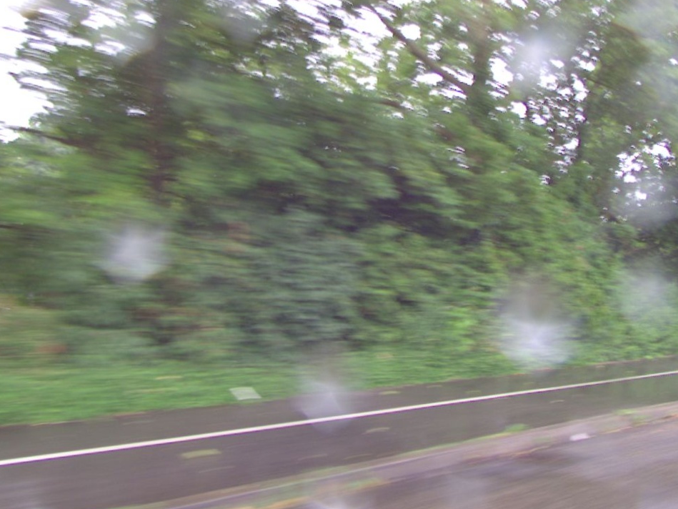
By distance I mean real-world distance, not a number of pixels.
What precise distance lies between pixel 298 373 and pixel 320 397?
0.49m

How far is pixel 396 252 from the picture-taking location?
14.3 metres

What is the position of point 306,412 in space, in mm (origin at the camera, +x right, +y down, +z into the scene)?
(-461, 2152, 9910)

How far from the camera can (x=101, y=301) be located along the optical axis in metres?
8.45

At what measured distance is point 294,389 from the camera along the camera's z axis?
941cm

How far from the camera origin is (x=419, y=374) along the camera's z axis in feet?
36.6

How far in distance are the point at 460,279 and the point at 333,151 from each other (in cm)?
415

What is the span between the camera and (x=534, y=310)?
13.5 metres

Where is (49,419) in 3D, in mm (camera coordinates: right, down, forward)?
(-2975, 1633, 7109)

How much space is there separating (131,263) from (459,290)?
6038mm

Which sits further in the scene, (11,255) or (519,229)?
(519,229)

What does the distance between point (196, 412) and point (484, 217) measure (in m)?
7.17

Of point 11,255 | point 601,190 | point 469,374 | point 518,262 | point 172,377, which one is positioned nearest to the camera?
point 172,377

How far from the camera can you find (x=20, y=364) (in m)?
7.67

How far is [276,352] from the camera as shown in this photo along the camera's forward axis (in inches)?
381

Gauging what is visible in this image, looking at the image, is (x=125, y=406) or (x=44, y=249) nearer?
(x=125, y=406)

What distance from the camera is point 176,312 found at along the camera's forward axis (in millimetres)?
9029

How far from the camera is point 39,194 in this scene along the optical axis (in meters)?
10.2

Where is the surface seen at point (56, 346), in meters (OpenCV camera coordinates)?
(-3.42, 1.07, 8.41)

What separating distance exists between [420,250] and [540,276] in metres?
3.58

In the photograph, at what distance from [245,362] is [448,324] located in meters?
4.12

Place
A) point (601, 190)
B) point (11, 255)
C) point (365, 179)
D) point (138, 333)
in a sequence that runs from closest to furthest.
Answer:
point (11, 255) < point (138, 333) < point (365, 179) < point (601, 190)

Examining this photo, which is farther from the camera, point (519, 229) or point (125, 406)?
point (519, 229)
